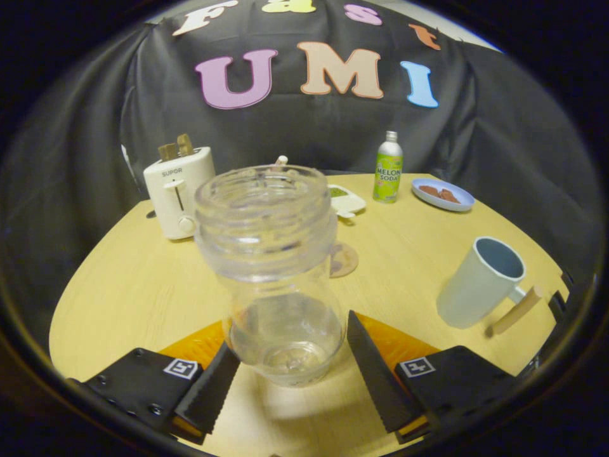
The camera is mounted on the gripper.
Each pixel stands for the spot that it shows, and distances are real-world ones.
Question: Give an estimate of the distance between the point at column 398, row 268 and the point at column 134, row 289. No need to be exact.
Answer: A string stretched from the point at column 398, row 268 to the point at column 134, row 289 would measure 0.41 m.

Question: Which lies at the greater depth: the point at column 472, row 189 or the point at column 398, row 268?
Answer: Comparing how far the point at column 472, row 189 and the point at column 398, row 268 are from the camera, the farther is the point at column 472, row 189.

Question: Estimate depth: the point at column 212, row 374. No need to be exact.
Answer: Looking through the camera, the point at column 212, row 374 is about 0.06 m away.

Question: what is distance between the point at column 353, row 98 and the point at column 257, row 381
No need to be exact.
Answer: Straight-line distance, the point at column 353, row 98 to the point at column 257, row 381: 0.89 m.

